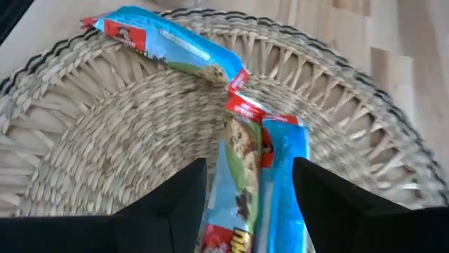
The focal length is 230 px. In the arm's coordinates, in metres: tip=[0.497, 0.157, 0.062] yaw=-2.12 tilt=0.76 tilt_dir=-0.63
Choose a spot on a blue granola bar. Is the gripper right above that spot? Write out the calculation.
Blue granola bar: at (246, 183)
Where the gripper would land: (239, 179)
Gap right in the image: about 0.004 m
Gap up in the image: about -0.003 m
Image right, in the arm's axes = (cos(yaw), sin(yaw)) = (cos(-2.12), sin(-2.12)) = (-0.522, -0.853)
Image up, in the arm's axes = (-sin(yaw), cos(yaw)) = (0.853, -0.522)
Move = gap right * image right + gap up * image up = 0.004 * (-0.522, -0.853) + (-0.003) * (0.853, -0.522) = (-0.005, -0.002) m
Target = tip + move = (0.497, 0.157) + (-0.005, -0.002) = (0.492, 0.155) m
Length of the move = sqrt((-0.005)^2 + (-0.002)^2) = 0.005 m
Lined up (within 0.02 m)? 0.005 < 0.02, so yes
